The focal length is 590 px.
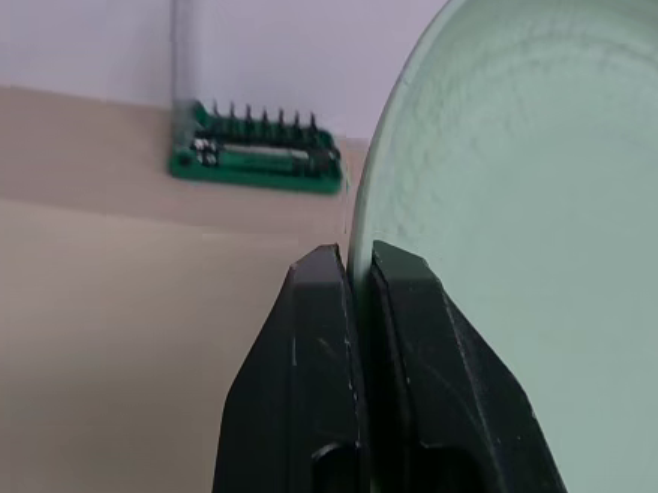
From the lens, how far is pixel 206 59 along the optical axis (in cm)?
56.2

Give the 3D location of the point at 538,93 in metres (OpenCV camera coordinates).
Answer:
(0.053, -0.039, 0.150)

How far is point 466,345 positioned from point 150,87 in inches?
22.09

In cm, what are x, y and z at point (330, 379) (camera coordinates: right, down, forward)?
(0.0, 1.5, 6.6)

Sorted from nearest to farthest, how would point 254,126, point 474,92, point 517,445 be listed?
point 517,445
point 474,92
point 254,126

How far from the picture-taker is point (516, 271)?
0.138m

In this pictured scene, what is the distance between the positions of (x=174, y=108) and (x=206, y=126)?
0.038 metres

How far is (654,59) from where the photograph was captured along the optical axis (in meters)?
0.167

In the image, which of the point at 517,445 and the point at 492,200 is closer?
the point at 517,445

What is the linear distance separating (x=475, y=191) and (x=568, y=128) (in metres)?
0.038

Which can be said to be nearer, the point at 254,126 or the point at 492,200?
the point at 492,200

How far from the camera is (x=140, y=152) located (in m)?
0.513

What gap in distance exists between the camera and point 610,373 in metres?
0.147

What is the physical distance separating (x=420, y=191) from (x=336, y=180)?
1.341 ft

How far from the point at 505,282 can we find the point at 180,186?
1.276ft

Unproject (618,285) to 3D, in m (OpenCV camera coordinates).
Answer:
(0.073, 0.010, 0.154)

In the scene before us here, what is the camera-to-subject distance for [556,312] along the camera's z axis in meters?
0.141

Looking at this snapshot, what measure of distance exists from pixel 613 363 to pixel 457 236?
5.3 centimetres

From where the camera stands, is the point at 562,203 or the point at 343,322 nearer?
the point at 343,322

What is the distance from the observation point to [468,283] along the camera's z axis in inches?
5.12

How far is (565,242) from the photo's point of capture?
0.483ft

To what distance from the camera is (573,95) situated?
0.156 m

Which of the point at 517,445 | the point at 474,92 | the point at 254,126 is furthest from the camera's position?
the point at 254,126
